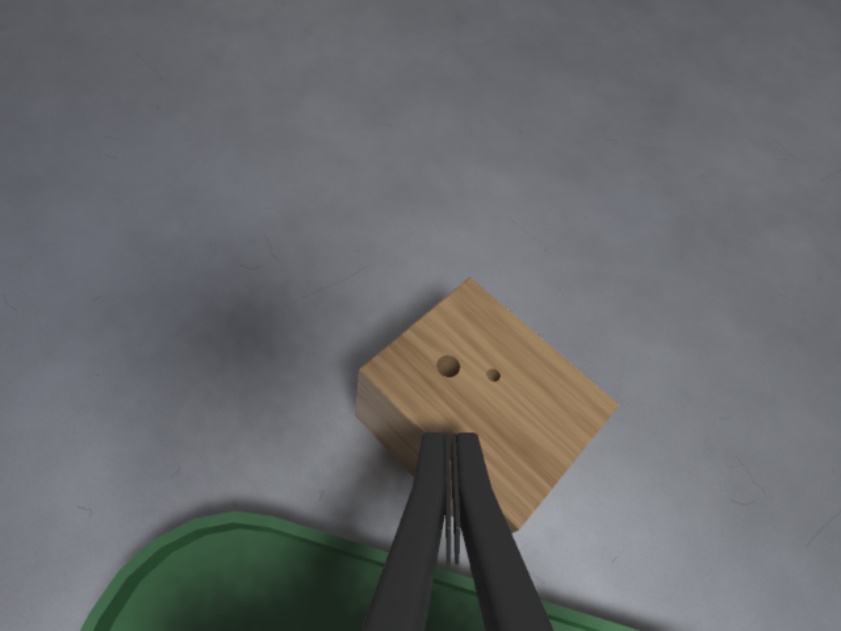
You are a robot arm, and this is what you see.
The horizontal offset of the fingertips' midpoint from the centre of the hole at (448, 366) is 29 mm.
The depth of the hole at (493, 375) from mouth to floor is 6 mm.
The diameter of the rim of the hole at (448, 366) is 8 mm.
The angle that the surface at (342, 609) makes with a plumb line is 90°.
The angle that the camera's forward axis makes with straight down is 31°.
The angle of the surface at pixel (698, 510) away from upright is 90°.
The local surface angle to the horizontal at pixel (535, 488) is 0°.
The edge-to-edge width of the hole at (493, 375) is 4 mm.
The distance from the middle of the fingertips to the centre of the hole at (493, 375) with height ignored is 32 mm.
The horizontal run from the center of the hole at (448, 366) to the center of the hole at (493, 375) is 14 mm.
